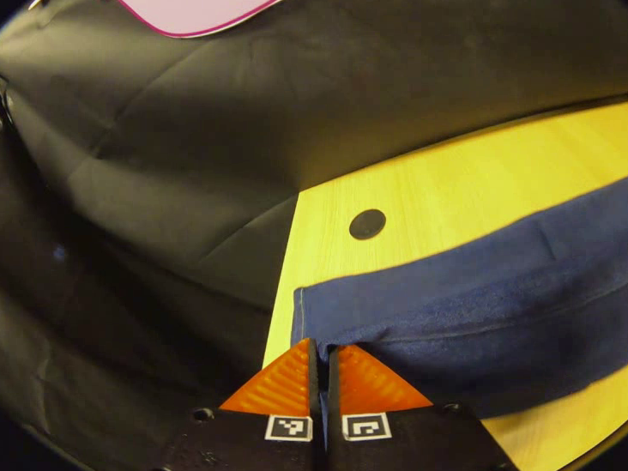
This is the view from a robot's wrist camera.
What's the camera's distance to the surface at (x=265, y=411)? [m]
0.078 meters.

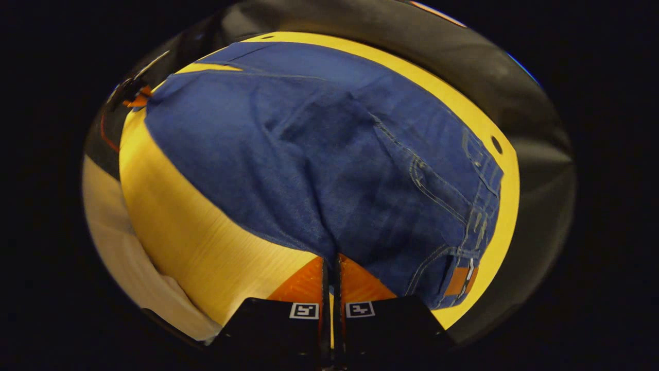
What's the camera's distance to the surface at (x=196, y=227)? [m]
0.124 meters.

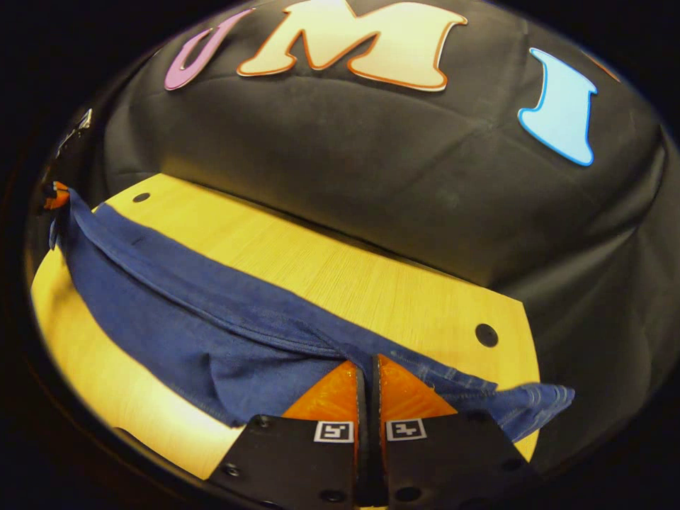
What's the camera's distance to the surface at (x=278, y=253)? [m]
0.402 meters.

